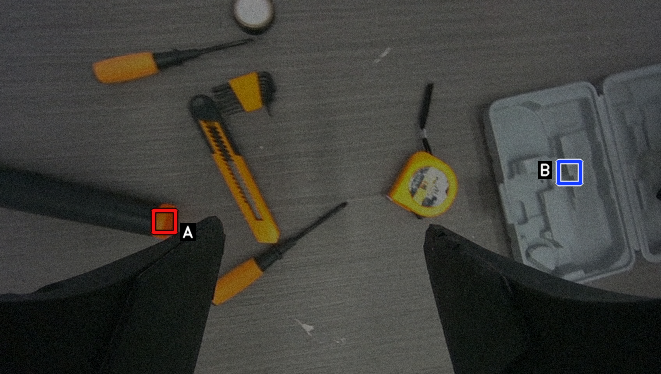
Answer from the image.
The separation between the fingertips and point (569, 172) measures 33 centimetres.
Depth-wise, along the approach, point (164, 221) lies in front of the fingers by 9 centimetres.
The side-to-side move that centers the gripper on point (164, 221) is 15 centimetres left.
